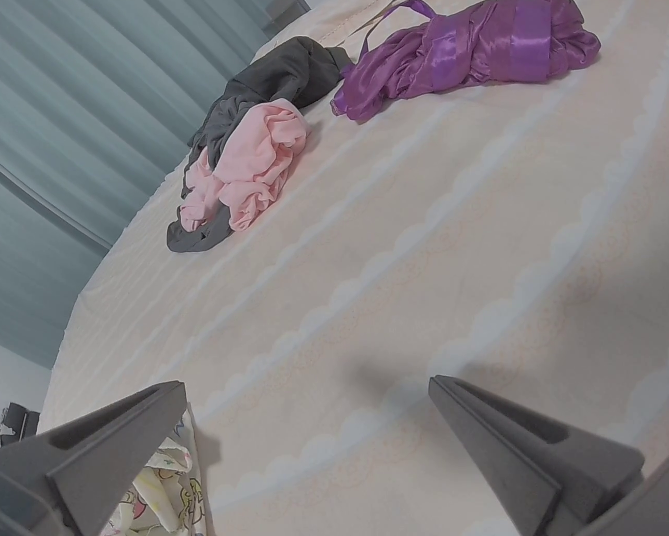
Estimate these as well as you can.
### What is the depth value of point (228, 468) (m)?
0.157 meters

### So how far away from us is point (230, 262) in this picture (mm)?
294 millimeters

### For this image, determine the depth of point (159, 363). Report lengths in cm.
27.2 centimeters

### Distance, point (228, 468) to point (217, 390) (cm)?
6.6 centimeters

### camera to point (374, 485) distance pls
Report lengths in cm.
11.4 centimeters

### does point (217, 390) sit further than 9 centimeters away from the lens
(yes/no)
Yes

